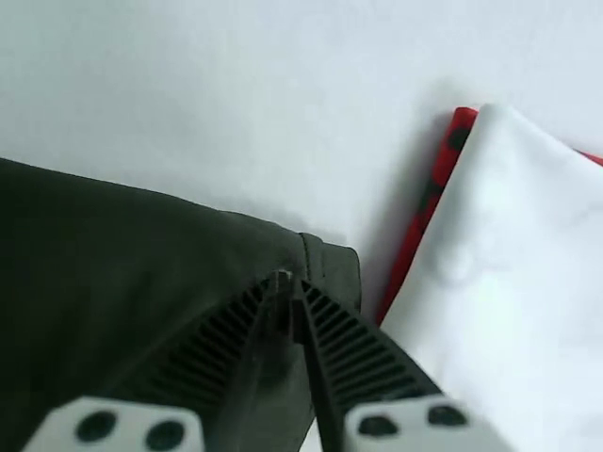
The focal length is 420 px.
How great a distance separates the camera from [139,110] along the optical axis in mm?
185

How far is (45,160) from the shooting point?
0.605ft

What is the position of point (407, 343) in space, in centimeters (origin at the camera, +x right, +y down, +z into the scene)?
(3.7, 4.5, 16.2)

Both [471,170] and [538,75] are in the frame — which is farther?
[538,75]

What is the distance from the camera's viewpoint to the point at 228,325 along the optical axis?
10.6 centimetres

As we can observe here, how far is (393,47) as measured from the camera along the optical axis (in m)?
0.191

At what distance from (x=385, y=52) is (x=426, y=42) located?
0.75 inches

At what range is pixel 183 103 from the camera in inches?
7.33

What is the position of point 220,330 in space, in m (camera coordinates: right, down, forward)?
(-0.022, 0.026, 0.106)

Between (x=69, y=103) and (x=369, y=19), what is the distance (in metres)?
0.136

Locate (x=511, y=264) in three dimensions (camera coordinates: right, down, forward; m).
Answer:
(0.078, 0.015, 0.166)

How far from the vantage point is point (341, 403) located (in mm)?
84

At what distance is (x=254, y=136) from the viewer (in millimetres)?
190

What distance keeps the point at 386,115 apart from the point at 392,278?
7.4 centimetres

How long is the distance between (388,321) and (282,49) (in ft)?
0.411

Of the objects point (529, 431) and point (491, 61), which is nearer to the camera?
point (529, 431)

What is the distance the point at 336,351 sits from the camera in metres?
0.098

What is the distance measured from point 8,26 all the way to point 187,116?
3.28 inches

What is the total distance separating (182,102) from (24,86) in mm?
67

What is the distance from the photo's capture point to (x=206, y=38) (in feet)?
0.605
